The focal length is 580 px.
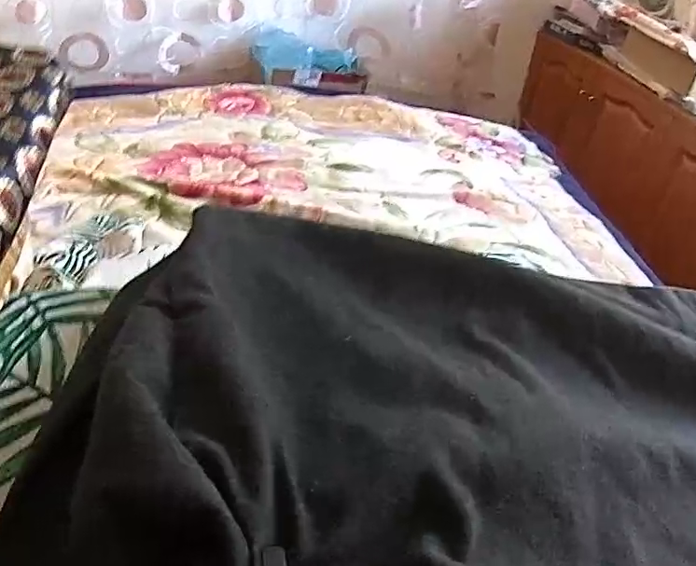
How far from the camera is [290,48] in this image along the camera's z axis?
5.239 ft

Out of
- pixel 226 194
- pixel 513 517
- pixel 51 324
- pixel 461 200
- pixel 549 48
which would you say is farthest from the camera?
pixel 549 48

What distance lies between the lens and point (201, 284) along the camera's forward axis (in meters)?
0.169

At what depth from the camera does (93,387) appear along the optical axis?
0.135 m

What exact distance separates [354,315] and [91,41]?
5.462 feet

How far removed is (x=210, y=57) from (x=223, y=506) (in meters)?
1.720

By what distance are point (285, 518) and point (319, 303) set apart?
0.256ft

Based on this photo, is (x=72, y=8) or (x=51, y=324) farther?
(x=72, y=8)

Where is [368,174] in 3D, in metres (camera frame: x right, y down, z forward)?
(0.036, -0.176, 0.926)

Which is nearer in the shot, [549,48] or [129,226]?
[129,226]

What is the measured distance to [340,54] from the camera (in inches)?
65.63

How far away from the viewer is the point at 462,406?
6.32 inches

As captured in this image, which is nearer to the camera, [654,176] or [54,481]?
[54,481]

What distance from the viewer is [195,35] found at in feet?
5.149

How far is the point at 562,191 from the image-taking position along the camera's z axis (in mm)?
1106

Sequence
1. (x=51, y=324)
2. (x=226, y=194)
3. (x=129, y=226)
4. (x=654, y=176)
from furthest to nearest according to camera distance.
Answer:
(x=654, y=176)
(x=226, y=194)
(x=129, y=226)
(x=51, y=324)

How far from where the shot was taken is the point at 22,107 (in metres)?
0.155

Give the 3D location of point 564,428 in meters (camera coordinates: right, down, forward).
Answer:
(0.068, 0.041, 0.166)

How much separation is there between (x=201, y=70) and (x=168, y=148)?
871mm

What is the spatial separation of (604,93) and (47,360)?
1.764 metres

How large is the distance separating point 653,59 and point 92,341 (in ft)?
5.637

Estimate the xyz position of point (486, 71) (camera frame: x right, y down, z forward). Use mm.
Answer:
(483, -732, 1836)

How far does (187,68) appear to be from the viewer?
63.51 inches
